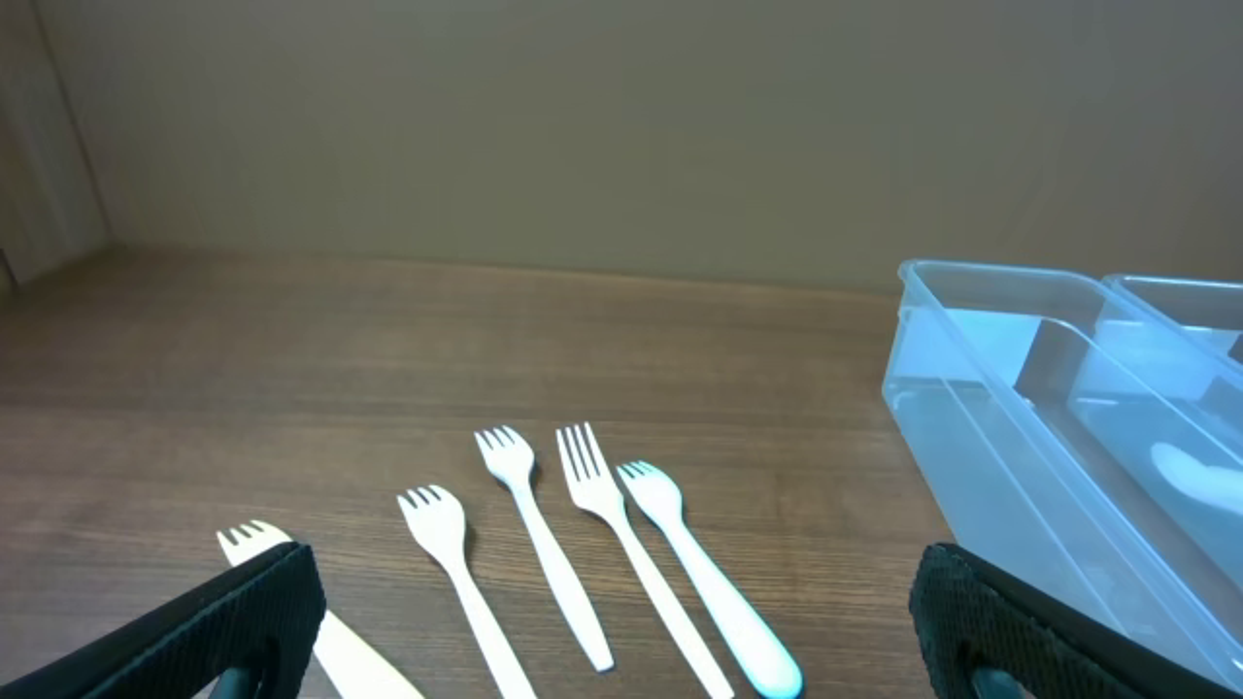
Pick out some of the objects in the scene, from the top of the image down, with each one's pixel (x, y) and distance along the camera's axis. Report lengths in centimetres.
- clear plastic container: [1063, 433], 42.9 cm
- white plastic fork: [507, 457], 36.7 cm
- white plastic fork: [593, 490], 35.2 cm
- white plastic fork: [434, 517], 32.1 cm
- white plastic fork: [758, 651], 26.8 cm
- white plastic fork: [350, 663], 25.3 cm

